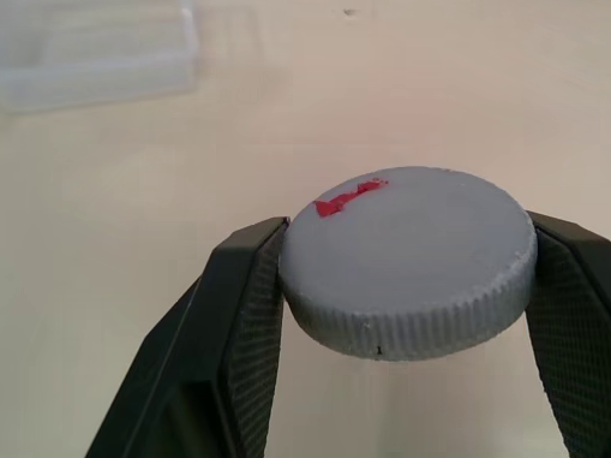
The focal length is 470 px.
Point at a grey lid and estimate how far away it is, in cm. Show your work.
Position in the image: (413, 267)
Endpoints: (280, 263), (534, 263)
Apparent size = 534 - 280 = 254 px
Physical size: about 4.5 cm
Distance from the camera = focal length * physical size / apparent size = 470 * 4.5 / 254 = 8.3 cm
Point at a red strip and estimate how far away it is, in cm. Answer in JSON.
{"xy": [325, 208], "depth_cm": 10.0}
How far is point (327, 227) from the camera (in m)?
0.094
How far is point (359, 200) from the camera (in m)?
0.101
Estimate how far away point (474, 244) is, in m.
0.083
